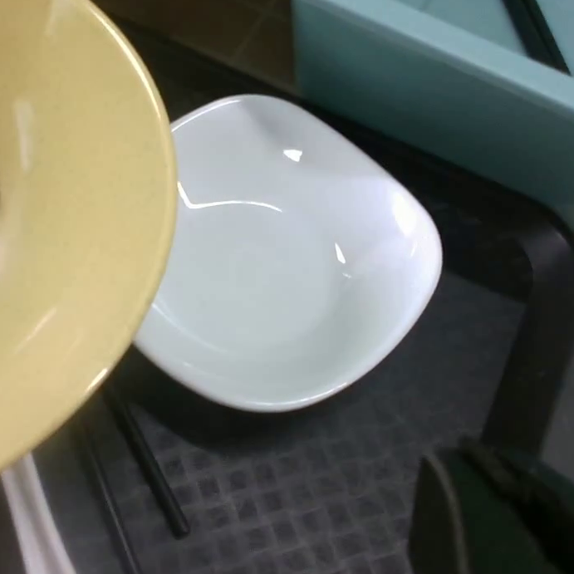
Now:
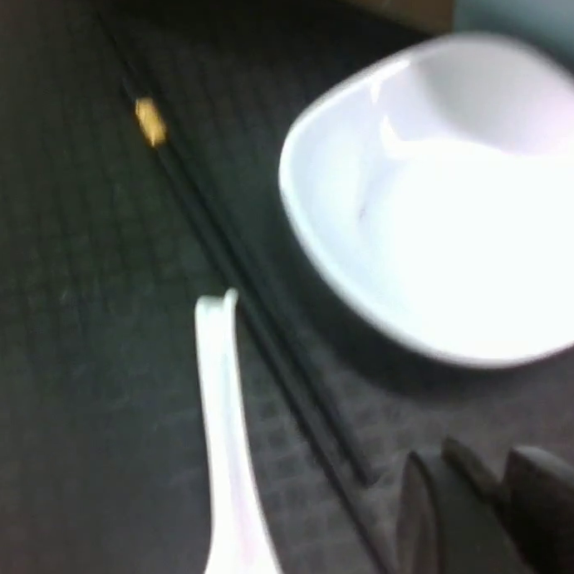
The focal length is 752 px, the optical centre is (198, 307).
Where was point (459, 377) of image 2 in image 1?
[265, 424]
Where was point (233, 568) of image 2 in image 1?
out of view
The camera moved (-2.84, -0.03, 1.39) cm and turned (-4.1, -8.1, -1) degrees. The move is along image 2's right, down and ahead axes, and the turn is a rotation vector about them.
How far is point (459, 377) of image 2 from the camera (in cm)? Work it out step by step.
Match in image 1: (265, 424)
Lens distortion: small
Corrected for the turn = (265, 424) rotated by (4.1, 8.1, 1) degrees = (372, 373)
Disparity in x = 372 − 459 = -87 px
Pixels from centre = 372 − 198 = 174 px
Depth = (focal length × move right − pixels from centre × move ahead) ÷ disparity = (752 × (-2.84) − 174 × 1.39) ÷ (-87) = (-2135.68 − 241.86) ÷ (-87) = -2377.54 ÷ (-87) = 27.3 cm
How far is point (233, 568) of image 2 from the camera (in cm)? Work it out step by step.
Match in image 1: out of view, so can't triangulate
Depth by eye ≈ 25.1 cm
